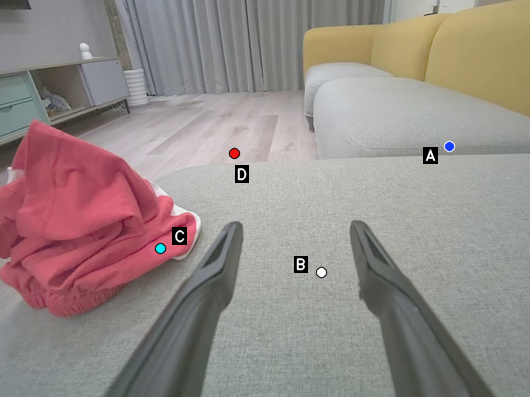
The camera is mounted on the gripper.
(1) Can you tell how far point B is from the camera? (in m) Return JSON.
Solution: {"estimate_m": 0.207}
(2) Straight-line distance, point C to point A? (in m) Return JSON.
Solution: {"estimate_m": 0.599}
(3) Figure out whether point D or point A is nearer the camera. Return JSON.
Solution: {"estimate": "point A"}
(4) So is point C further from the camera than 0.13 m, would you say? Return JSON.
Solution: {"estimate": true}
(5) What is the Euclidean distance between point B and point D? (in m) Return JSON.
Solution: {"estimate_m": 1.422}
